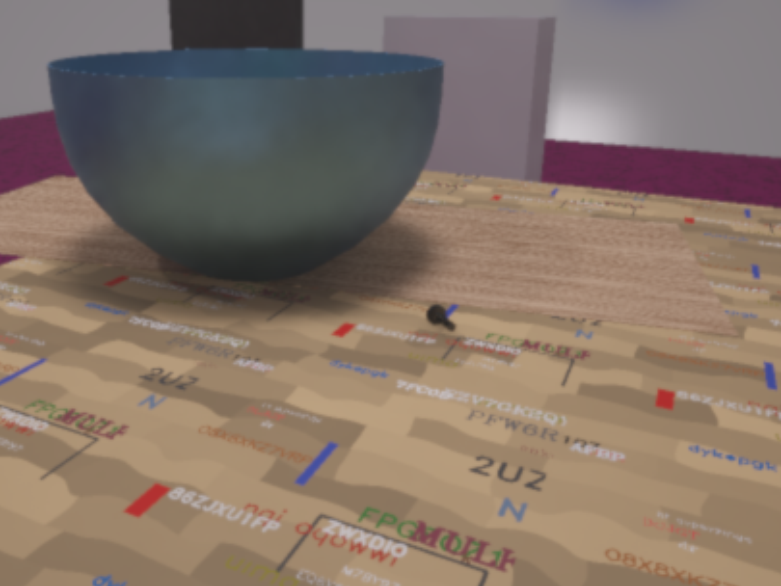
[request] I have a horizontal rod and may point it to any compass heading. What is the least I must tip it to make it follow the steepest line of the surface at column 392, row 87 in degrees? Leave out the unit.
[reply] 89
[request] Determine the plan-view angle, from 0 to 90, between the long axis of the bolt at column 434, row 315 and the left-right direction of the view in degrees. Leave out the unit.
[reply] 65
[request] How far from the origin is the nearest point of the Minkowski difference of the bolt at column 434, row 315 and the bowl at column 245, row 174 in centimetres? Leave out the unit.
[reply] 6.6
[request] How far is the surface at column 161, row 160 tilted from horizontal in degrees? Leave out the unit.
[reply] 78
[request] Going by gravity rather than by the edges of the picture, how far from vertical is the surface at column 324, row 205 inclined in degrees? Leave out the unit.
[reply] 24
